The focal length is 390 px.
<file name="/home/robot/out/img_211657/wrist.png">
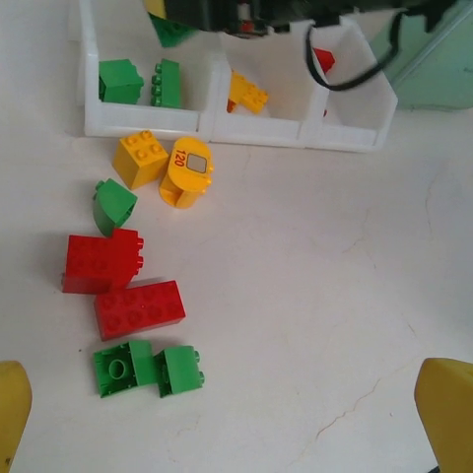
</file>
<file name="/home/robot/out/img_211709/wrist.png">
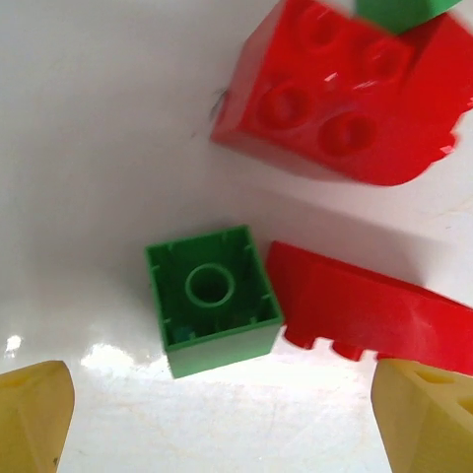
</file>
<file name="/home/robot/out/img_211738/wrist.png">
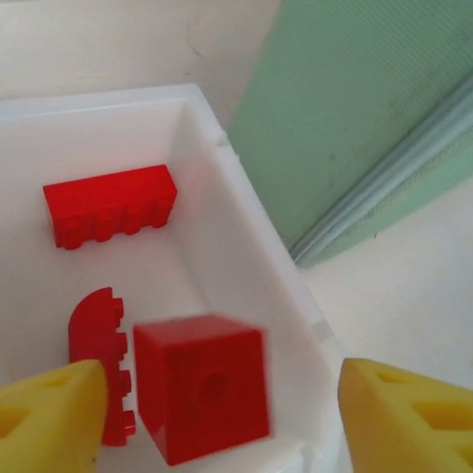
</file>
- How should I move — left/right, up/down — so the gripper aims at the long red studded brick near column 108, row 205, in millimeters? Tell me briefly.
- 55 millimetres to the left and 3 millimetres up should do it.
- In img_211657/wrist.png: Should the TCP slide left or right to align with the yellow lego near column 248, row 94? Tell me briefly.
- Right, judging by the image.
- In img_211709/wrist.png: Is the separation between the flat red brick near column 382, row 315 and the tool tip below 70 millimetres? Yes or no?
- Yes
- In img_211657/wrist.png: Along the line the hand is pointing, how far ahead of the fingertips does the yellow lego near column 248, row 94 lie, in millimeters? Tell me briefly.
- About 422 millimetres.
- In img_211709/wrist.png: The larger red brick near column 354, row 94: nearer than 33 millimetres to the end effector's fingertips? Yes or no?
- No
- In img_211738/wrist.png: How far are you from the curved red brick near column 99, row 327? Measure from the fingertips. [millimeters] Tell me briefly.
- It measures 81 millimetres.
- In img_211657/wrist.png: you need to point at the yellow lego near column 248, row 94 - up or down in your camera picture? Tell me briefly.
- Up, in the camera frame.
